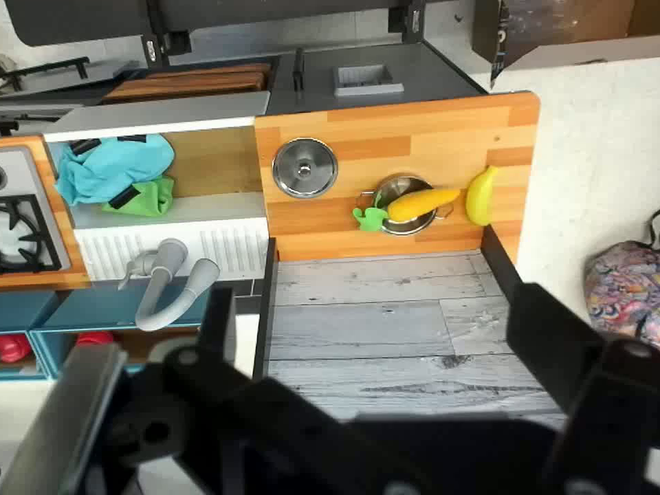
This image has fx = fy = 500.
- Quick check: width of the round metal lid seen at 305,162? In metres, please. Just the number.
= 0.097
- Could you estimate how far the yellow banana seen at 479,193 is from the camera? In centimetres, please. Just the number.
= 75.2
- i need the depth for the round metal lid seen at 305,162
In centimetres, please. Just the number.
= 75.2
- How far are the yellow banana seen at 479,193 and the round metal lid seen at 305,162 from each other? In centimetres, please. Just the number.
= 26.3
